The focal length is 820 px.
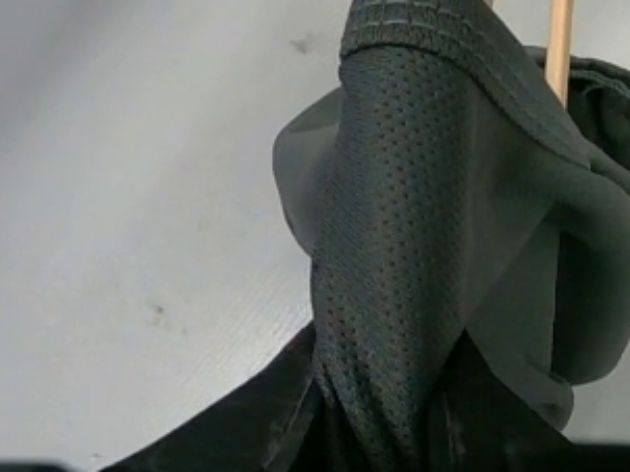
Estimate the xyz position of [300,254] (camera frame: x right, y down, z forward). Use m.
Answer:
(-0.008, 0.012, 0.507)

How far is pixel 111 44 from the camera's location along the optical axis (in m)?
0.578

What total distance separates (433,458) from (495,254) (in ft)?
0.171

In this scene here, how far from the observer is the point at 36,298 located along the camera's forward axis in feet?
1.817

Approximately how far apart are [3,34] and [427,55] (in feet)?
1.854

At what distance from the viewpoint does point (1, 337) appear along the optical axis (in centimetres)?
55.5

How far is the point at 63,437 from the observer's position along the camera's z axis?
20.76 inches

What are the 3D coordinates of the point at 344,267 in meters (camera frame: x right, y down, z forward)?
(0.004, 0.004, 0.104)

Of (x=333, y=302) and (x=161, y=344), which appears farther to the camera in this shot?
(x=161, y=344)

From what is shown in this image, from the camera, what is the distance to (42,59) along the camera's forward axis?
0.593 meters

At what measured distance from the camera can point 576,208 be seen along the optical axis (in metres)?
0.155

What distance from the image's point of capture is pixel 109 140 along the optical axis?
563 millimetres

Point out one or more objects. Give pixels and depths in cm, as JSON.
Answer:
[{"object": "shirt", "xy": [443, 200], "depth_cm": 10.5}]

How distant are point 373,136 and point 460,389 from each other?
0.034m

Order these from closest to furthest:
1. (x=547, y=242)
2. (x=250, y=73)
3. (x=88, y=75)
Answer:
(x=547, y=242) → (x=250, y=73) → (x=88, y=75)

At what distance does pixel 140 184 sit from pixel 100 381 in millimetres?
129

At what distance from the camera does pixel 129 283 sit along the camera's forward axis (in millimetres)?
536

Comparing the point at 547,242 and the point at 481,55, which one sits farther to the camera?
the point at 547,242
